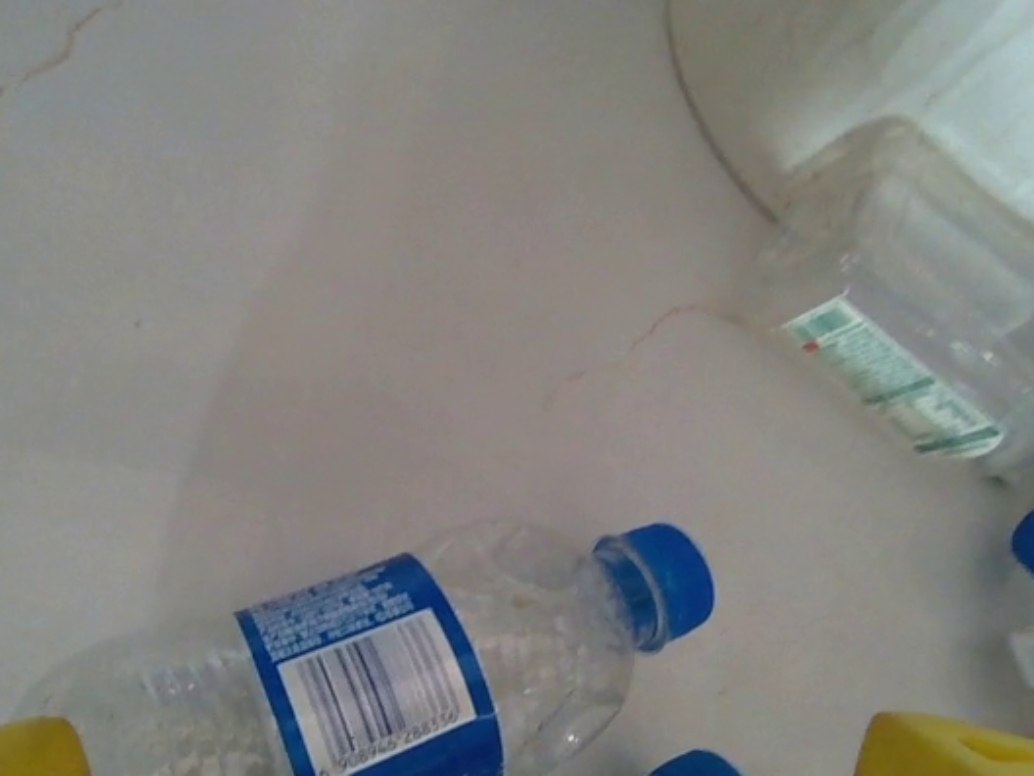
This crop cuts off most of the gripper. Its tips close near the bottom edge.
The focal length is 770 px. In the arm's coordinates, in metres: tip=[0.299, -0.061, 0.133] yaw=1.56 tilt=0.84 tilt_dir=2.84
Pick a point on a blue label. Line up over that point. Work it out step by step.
Blue label: pixel (367, 665)
Where the gripper would land: (379, 752)
Gap right in the picture ≈ -0.002 m
Gap up in the picture ≈ 0.016 m
Picture right, in the arm's axes = (cos(yaw), sin(yaw)) = (cos(1.56), sin(1.56)) = (0.011, 1.000)
Picture up, in the arm's axes = (-sin(yaw), cos(yaw)) = (-1.000, 0.011)
Move = gap right * picture right + gap up * picture up = -0.002 * (0.011, 1.000) + 0.016 * (-1.000, 0.011) = (-0.016, -0.002) m
Goal = tip + move = (0.299, -0.061) + (-0.016, -0.002) = (0.283, -0.063) m
Length of the move = sqrt((-0.016)^2 + (-0.002)^2) = 0.016 m
Lined up before the move (within 0.02 m)? 0.016 < 0.02, so yes
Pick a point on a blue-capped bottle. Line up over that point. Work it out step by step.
Blue-capped bottle: pixel (271, 739)
Where the gripper would land: (379, 752)
Gap right in the picture ≈ -0.020 m
Gap up in the picture ≈ 0.003 m
Picture right, in the arm's axes = (cos(yaw), sin(yaw)) = (cos(1.56), sin(1.56)) = (0.011, 1.000)
Picture up, in the arm's axes = (-sin(yaw), cos(yaw)) = (-1.000, 0.011)
Move = gap right * picture right + gap up * picture up = -0.020 * (0.011, 1.000) + 0.003 * (-1.000, 0.011) = (-0.003, -0.020) m
Goal = tip + move = (0.299, -0.061) + (-0.003, -0.020) = (0.296, -0.081) m
Length of the move = sqrt((-0.003)^2 + (-0.020)^2) = 0.02022 m
Lined up before the move (within 0.02 m)? 0.02022 >= 0.02, so no
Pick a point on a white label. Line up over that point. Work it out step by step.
White label: pixel (858, 353)
Where the gripper would land: (379, 752)
Gap right in the picture ≈ 0.153 m
Gap up in the picture ≈ 0.115 m
Picture right, in the arm's axes = (cos(yaw), sin(yaw)) = (cos(1.56), sin(1.56)) = (0.011, 1.000)
Picture up, in the arm's axes = (-sin(yaw), cos(yaw)) = (-1.000, 0.011)
Move = gap right * picture right + gap up * picture up = 0.153 * (0.011, 1.000) + 0.115 * (-1.000, 0.011) = (-0.113, 0.154) m
Goal = tip + move = (0.299, -0.061) + (-0.113, 0.154) = (0.186, 0.093) m
Length of the move = sqrt((-0.113)^2 + 0.154^2) = 0.191 m
Lined up before the move (within 0.02 m)? 0.191 >= 0.02, so no
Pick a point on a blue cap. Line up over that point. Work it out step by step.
Blue cap: pixel (662, 577)
Where the gripper would land: (379, 752)
Gap right in the picture ≈ 0.072 m
Gap up in the picture ≈ 0.040 m
Picture right, in the arm's axes = (cos(yaw), sin(yaw)) = (cos(1.56), sin(1.56)) = (0.011, 1.000)
Picture up, in the arm's axes = (-sin(yaw), cos(yaw)) = (-1.000, 0.011)
Move = gap right * picture right + gap up * picture up = 0.072 * (0.011, 1.000) + 0.040 * (-1.000, 0.011) = (-0.039, 0.072) m
Goal = tip + move = (0.299, -0.061) + (-0.039, 0.072) = (0.260, 0.011) m
Length of the move = sqrt((-0.039)^2 + 0.072^2) = 0.082 m
Lined up before the move (within 0.02 m)? 0.082 >= 0.02, so no
